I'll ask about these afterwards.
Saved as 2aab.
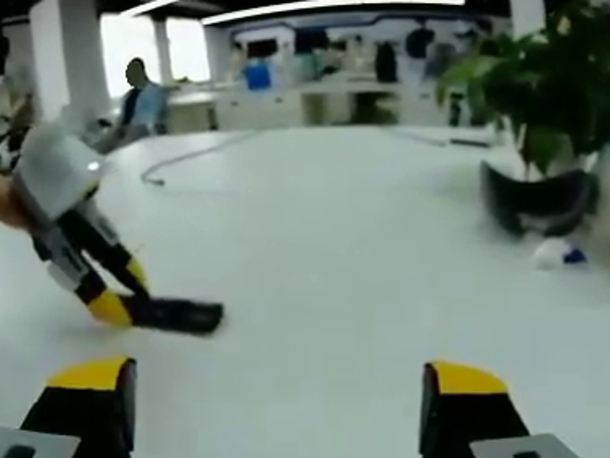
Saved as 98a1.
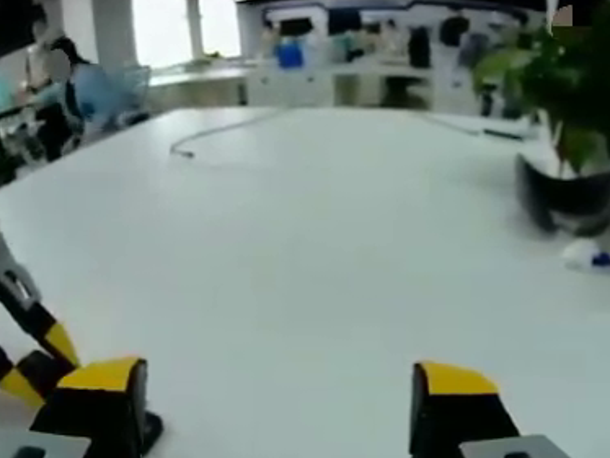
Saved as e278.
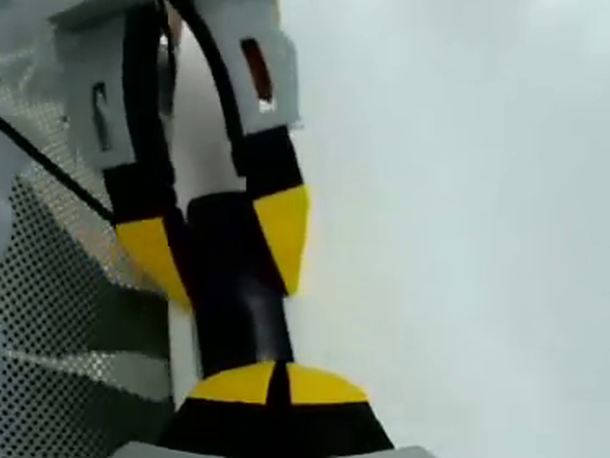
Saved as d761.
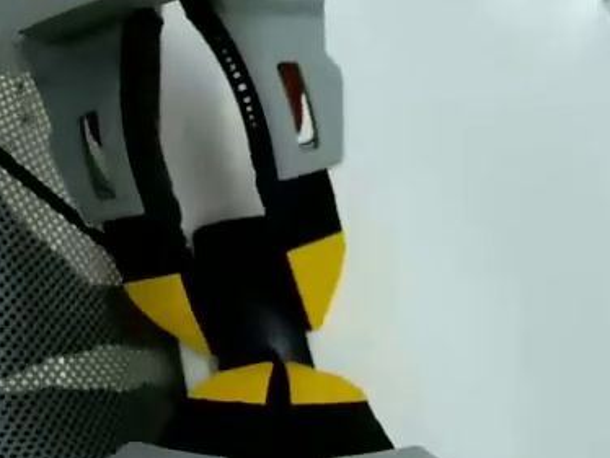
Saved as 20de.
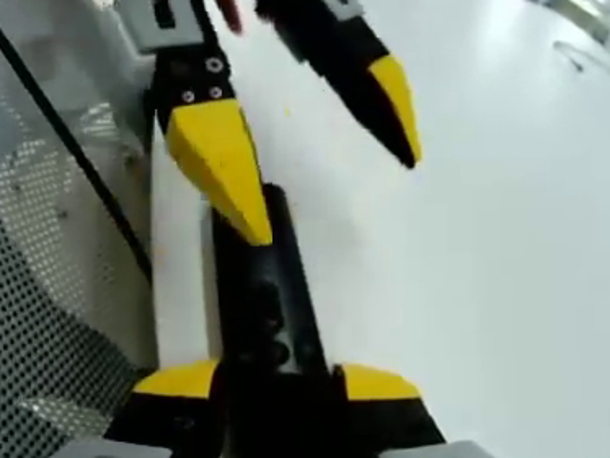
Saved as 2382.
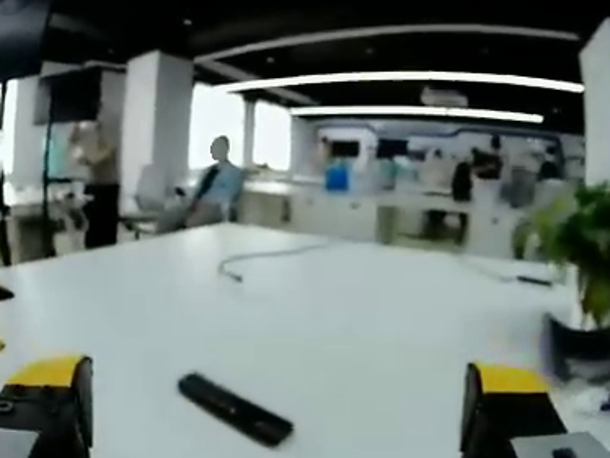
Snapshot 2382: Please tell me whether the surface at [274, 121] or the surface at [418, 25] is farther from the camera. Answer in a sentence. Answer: The surface at [274, 121] is the more distant one.
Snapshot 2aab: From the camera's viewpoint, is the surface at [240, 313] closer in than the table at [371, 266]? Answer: Yes.
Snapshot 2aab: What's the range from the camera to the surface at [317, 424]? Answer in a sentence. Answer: I'd say 214 mm.
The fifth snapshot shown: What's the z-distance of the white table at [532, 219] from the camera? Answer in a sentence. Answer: It's about 188 mm away.
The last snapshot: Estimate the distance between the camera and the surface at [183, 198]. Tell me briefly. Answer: Depth: 2937 mm.
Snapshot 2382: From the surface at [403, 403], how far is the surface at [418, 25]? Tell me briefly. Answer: Around 3659 mm, point to point.
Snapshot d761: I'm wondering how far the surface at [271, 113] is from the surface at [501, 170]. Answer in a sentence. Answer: I get 154 mm.
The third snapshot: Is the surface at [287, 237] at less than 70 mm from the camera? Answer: No.
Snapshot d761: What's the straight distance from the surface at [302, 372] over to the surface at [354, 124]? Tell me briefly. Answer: approx 130 mm
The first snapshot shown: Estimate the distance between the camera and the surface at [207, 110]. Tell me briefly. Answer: Somewhere near 3005 mm.
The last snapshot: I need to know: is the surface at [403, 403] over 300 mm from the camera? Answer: Yes.
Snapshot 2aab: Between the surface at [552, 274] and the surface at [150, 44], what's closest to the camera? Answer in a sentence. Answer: The surface at [552, 274] is closest.
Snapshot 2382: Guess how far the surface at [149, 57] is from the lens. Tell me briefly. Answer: 3532 mm.
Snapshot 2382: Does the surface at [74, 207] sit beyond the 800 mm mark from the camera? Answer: Yes.
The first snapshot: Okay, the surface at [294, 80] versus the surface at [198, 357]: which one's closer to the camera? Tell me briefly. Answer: The surface at [198, 357], I think.
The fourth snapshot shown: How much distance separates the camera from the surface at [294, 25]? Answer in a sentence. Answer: That's 80 mm.
